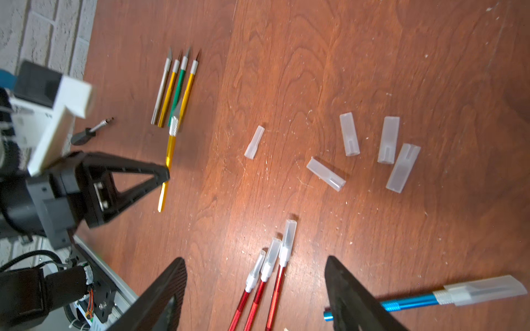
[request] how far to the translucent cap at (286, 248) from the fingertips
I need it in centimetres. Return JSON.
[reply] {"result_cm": 12}
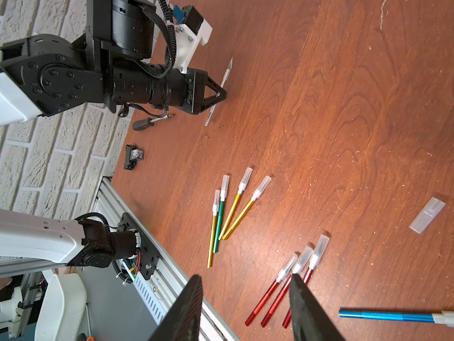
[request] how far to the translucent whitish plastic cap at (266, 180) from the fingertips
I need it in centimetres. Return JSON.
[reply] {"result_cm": 25}
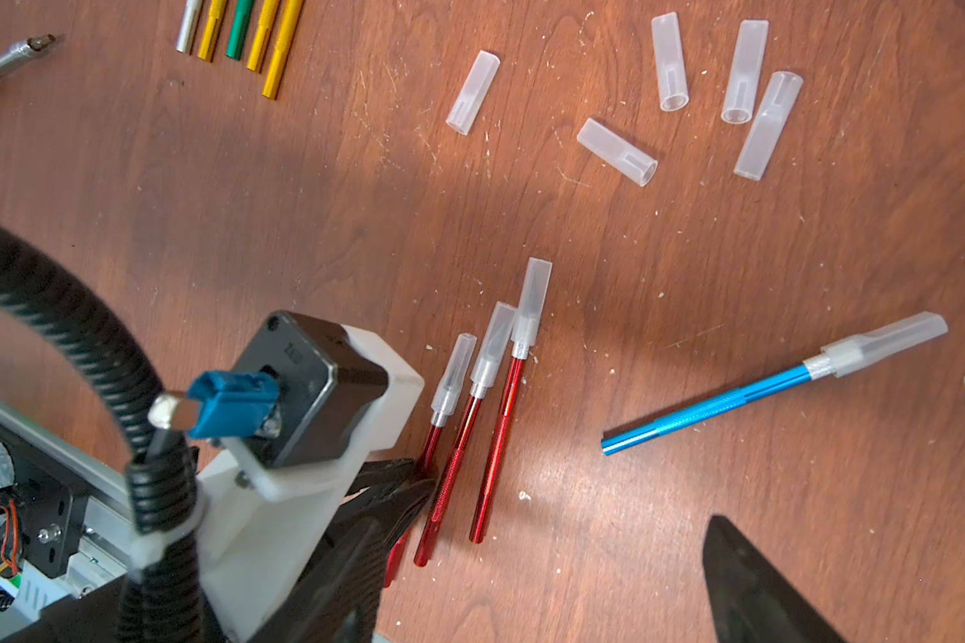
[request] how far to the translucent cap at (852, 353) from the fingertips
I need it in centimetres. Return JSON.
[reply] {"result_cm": 15}
